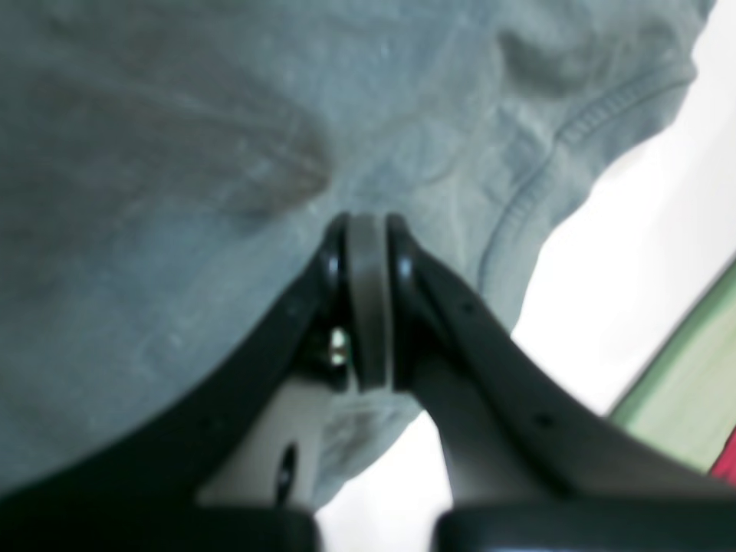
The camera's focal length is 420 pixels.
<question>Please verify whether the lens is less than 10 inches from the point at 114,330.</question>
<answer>Yes.</answer>
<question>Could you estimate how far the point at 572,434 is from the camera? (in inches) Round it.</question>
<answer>2 inches.</answer>
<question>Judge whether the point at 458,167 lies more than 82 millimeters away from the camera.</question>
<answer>Yes.</answer>
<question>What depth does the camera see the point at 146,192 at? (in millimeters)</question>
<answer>108 millimeters.</answer>
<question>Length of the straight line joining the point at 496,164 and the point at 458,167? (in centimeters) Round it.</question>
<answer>2 centimeters.</answer>
